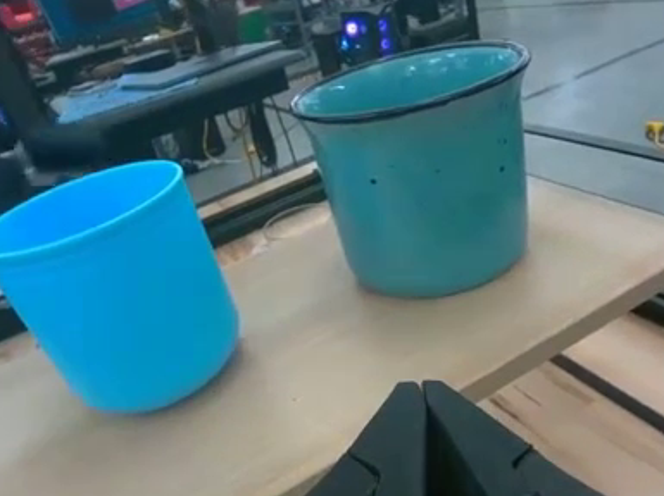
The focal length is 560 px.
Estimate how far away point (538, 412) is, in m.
0.387
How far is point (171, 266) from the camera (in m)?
0.224
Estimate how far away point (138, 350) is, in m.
0.229
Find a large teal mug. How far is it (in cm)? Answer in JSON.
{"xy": [414, 119], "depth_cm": 21.7}
